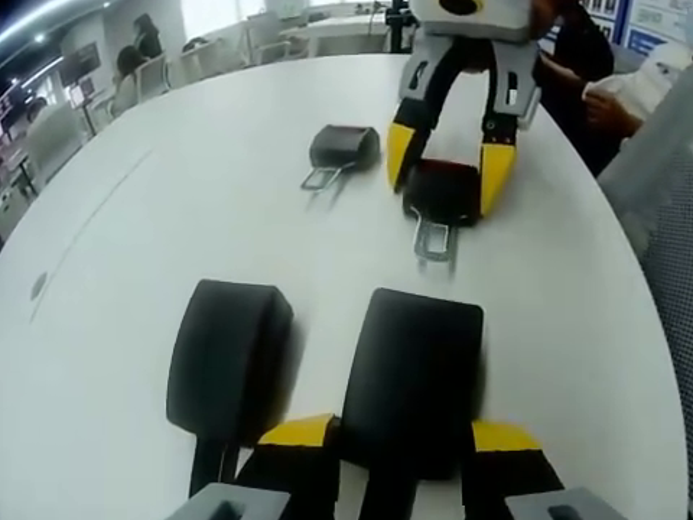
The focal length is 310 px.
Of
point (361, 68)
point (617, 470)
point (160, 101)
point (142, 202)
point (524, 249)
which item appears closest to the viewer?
point (617, 470)

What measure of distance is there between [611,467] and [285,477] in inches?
5.84

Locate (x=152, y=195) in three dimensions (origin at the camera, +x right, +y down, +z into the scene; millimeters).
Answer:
(-215, -71, 281)

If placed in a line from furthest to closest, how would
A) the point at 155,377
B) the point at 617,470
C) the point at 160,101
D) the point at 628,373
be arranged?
1. the point at 160,101
2. the point at 155,377
3. the point at 628,373
4. the point at 617,470

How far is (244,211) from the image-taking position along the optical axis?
9.08 inches

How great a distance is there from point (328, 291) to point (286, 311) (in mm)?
35

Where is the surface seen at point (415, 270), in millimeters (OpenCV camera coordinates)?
(39, 6, 173)

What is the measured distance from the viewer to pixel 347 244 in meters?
0.193

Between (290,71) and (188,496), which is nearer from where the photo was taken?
(188,496)

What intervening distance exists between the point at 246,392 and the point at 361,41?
2436mm

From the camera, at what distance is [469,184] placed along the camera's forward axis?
7.24 inches

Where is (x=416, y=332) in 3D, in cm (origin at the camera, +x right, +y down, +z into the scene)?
(2.7, 2.9, 11.5)

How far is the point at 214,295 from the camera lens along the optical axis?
13.8 cm

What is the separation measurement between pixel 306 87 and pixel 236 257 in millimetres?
368

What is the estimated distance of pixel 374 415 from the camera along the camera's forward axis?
9.8 cm

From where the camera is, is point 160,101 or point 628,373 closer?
point 628,373

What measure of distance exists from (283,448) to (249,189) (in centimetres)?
21.7

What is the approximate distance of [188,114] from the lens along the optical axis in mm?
463

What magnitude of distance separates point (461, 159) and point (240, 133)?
0.856ft

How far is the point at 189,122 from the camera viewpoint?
42.8 centimetres

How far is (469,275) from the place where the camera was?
0.166 meters

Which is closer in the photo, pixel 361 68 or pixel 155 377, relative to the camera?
pixel 155 377

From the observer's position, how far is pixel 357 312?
16.0 centimetres
